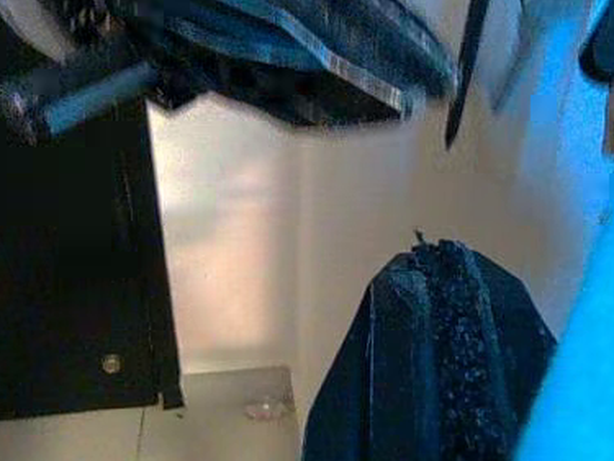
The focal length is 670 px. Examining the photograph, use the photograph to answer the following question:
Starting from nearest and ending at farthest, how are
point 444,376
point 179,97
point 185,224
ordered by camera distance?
point 444,376 → point 179,97 → point 185,224

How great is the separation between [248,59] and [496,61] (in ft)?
0.326

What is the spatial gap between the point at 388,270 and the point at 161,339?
3.141 feet

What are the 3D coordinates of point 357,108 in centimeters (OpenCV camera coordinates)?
(0.9, -2.3, 12.0)

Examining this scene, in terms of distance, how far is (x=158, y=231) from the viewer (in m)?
0.916

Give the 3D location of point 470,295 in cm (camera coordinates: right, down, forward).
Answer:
(2.1, 0.8, 8.2)

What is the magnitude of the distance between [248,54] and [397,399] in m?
0.076

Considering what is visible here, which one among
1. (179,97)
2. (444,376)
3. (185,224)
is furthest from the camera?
(185,224)

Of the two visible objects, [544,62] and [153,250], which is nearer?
[544,62]

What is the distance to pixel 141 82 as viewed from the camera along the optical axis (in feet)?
0.529

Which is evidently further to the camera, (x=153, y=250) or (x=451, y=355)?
(x=153, y=250)

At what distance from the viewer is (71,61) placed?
0.158 meters

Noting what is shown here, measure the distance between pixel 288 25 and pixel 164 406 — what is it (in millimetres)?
1037

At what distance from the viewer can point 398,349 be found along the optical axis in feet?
0.256

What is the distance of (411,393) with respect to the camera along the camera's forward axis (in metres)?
0.072

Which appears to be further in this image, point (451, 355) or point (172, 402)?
point (172, 402)

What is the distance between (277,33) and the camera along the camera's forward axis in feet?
0.401

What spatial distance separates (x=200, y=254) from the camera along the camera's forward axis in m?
0.931

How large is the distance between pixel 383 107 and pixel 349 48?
0.012 meters

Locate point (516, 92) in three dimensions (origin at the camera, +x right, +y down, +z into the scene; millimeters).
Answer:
(61, -40, 184)

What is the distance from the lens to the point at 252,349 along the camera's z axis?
1030 mm

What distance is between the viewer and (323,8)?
0.123 meters

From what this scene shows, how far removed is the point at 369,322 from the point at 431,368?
0.013 metres
